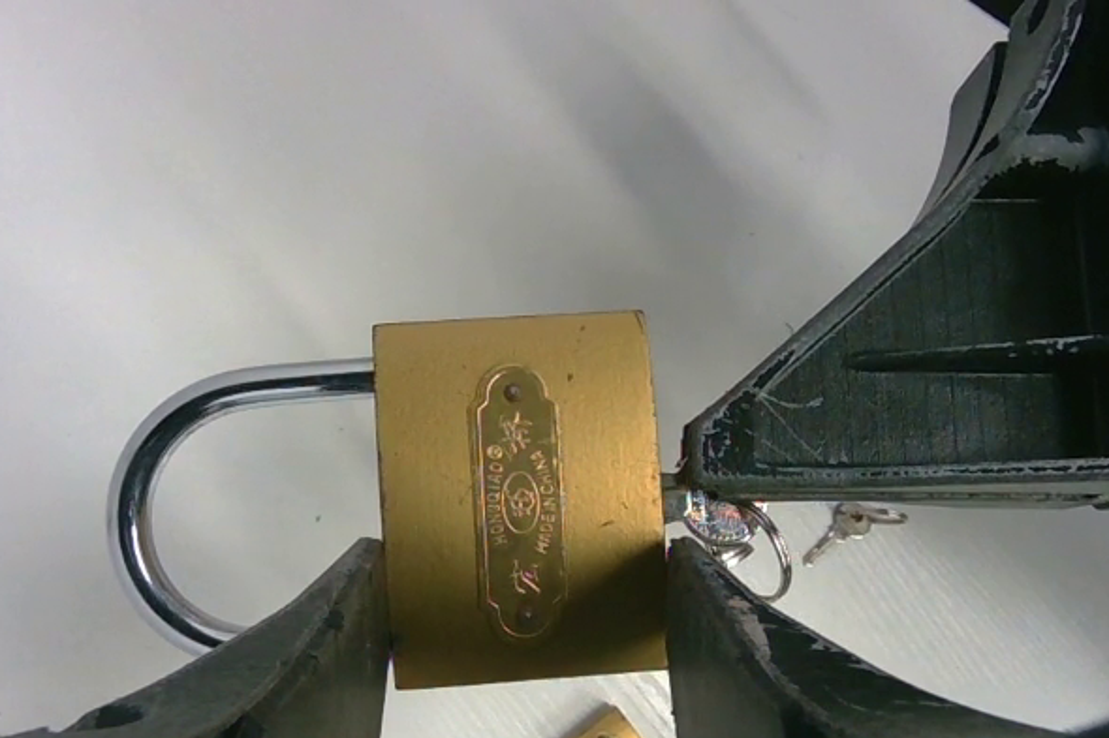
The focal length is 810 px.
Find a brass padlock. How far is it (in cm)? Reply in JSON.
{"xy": [515, 414], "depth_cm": 14.2}
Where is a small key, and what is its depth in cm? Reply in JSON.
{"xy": [854, 521], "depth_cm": 32.7}
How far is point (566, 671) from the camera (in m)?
0.141
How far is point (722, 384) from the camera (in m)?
0.329
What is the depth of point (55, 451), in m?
0.289
